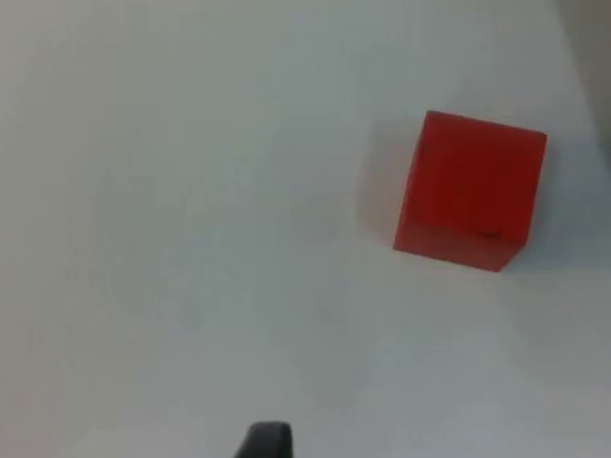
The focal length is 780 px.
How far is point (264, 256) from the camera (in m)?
0.357
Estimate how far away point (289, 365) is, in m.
0.346
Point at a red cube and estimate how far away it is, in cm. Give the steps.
Position in the image: (471, 190)
Endpoints: (455, 262), (487, 120)
Apparent size = sqrt((487 - 455)^2 + (262 - 120)^2) = 146 px
Physical size: about 6.4 cm
Depth = focal length * physical size / apparent size = 780 * 6.4 / 146 = 34.2 cm
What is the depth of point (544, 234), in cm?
35.8
